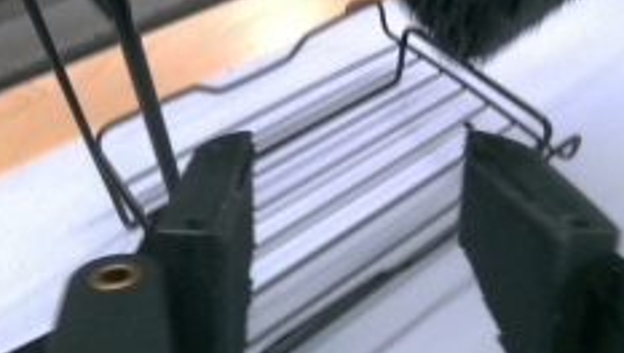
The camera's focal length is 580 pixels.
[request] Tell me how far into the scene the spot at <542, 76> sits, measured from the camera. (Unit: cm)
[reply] Estimated at 39.2 centimeters.
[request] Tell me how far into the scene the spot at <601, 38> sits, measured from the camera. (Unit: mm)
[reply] Somewhere near 422 millimeters.
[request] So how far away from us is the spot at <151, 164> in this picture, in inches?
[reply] Depth: 13.0 inches.
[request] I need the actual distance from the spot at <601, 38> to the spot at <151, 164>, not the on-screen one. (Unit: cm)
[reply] The distance is about 33.0 centimeters.
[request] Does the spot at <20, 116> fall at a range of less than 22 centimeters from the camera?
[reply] No.
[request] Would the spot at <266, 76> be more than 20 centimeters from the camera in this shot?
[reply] Yes.
